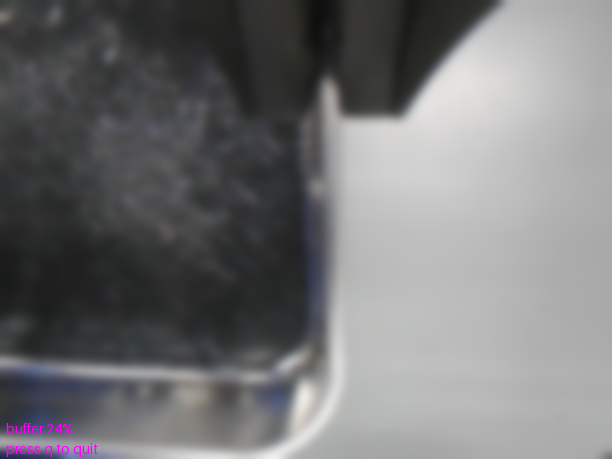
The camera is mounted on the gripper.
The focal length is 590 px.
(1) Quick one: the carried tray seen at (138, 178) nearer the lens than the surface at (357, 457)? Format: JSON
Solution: {"answer": true}
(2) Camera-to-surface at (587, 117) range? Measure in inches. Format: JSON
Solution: {"answer_in": 40.7}
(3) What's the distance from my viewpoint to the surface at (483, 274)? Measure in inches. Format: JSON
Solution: {"answer_in": 54.1}
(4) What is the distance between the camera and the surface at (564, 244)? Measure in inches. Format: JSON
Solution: {"answer_in": 49.7}
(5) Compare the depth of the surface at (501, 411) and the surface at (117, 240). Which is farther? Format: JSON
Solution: {"answer": "surface at (501, 411)"}
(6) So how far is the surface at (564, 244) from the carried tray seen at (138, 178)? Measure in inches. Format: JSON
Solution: {"answer_in": 49.4}
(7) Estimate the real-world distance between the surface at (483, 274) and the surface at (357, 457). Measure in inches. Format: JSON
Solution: {"answer_in": 57.9}
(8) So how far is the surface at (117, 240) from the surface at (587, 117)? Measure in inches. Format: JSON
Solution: {"answer_in": 41.1}
